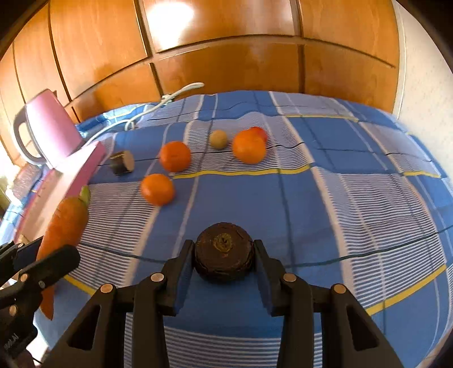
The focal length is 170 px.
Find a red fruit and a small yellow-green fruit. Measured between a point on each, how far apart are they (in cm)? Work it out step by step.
Red fruit: at (259, 131), depth ≈ 20.1 cm
Small yellow-green fruit: at (218, 138), depth ≈ 22.4 cm
Offset across the image ≈ 5.1 cm
Depth offset = 22.4 − 20.1 = 2.3 cm
Distance = √(offset across the image² + depth offset²) = √(5.1² + 2.3²) = 5.6 cm
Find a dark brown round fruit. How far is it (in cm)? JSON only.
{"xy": [223, 253], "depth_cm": 10.3}
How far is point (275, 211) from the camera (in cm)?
15.0
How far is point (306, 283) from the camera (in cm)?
6.9
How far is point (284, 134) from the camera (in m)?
0.233
